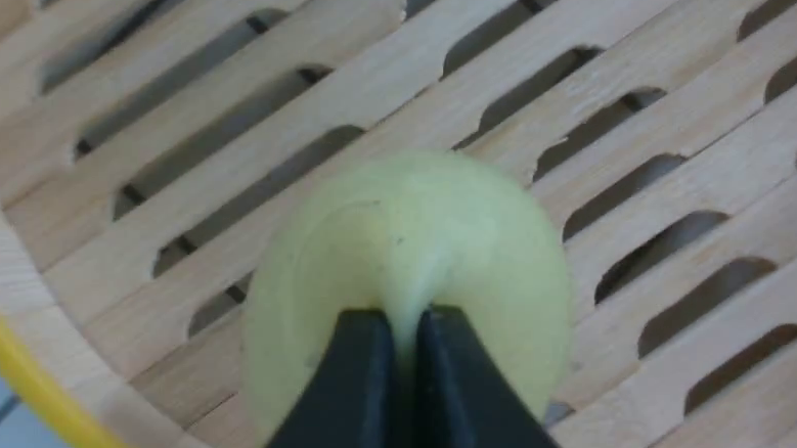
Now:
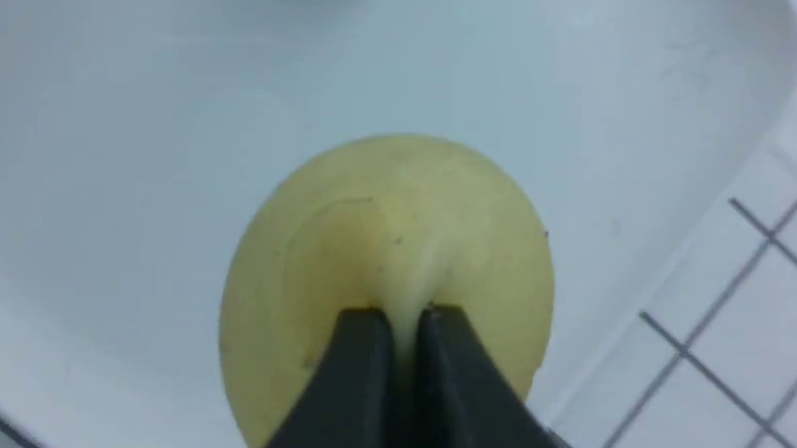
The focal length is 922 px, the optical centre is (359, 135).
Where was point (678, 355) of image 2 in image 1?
out of view
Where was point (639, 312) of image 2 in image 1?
out of view
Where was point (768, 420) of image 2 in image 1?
out of view
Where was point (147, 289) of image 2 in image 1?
out of view
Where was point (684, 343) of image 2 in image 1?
out of view
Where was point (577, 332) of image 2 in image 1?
out of view
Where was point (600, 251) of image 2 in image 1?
out of view
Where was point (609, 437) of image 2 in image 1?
out of view
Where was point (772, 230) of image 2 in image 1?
out of view
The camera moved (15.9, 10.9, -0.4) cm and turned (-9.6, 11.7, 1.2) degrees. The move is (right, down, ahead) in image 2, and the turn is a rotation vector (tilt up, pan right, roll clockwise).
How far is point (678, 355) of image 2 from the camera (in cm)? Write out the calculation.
In image 1: out of view, so can't triangulate
Depth ≈ 29.1 cm
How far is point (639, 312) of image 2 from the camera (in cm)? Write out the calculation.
In image 1: out of view, so can't triangulate
Depth ≈ 28.3 cm
